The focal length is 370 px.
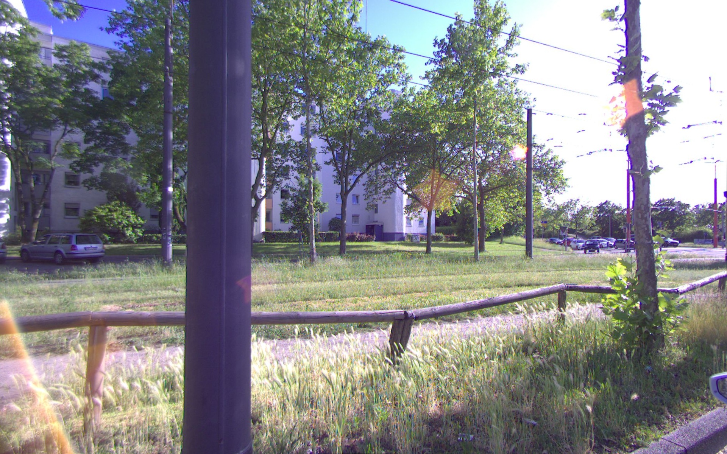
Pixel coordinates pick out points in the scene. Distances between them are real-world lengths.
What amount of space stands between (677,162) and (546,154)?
42.5 feet

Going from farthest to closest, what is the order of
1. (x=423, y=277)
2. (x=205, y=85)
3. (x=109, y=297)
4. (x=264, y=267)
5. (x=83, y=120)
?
(x=83, y=120), (x=264, y=267), (x=423, y=277), (x=109, y=297), (x=205, y=85)

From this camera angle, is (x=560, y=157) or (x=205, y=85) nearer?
(x=205, y=85)

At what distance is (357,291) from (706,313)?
610 centimetres

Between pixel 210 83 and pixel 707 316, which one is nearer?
pixel 210 83

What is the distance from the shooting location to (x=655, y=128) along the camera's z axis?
14.4 ft

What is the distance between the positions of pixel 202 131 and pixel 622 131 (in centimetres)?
480

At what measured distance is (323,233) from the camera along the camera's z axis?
44.4 meters

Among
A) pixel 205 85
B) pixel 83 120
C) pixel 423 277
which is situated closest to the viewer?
pixel 205 85

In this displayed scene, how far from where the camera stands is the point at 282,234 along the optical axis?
4172 cm

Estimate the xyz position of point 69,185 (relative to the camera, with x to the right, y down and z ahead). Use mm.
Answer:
(-27659, -3984, 34720)

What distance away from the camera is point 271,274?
1125 centimetres

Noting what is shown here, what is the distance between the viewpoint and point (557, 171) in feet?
102

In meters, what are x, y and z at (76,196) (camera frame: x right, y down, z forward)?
(-27.23, -3.02, 35.01)

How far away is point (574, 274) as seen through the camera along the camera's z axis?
1304cm

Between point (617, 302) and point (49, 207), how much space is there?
143 ft

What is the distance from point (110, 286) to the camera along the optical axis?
29.6ft

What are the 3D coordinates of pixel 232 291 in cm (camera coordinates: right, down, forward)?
(-288, 129, 806)

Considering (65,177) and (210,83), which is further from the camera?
(65,177)

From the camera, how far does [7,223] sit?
29831mm

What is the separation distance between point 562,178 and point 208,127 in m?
35.4

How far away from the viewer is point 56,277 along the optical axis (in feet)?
34.7

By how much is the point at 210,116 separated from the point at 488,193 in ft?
131
